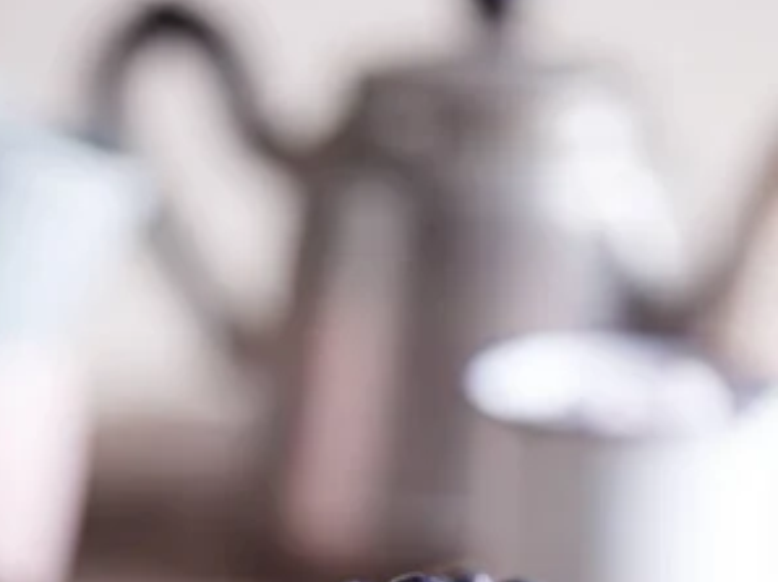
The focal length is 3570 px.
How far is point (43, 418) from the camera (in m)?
0.934
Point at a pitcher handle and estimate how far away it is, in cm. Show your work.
Position in the image: (244, 118)
Edges: (163, 1), (236, 361)
Size in the image = sqrt((236 - 163)^2 + (361 - 1)^2) = 367 px
Real size ≈ 10.0 cm
Distance = focal length * real size / size in the image = 3570 * 10.0 / 367 = 97.3 cm
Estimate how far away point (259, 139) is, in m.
0.951
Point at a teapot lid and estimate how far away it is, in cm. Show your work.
Position in the image: (486, 71)
Edges: (358, 95), (604, 66)
Size in the image = sqrt((604 - 358)^2 + (95 - 66)^2) = 248 px
Real size ≈ 6.3 cm
Distance = focal length * real size / size in the image = 3570 * 6.3 / 248 = 90.7 cm
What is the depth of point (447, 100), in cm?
90.9
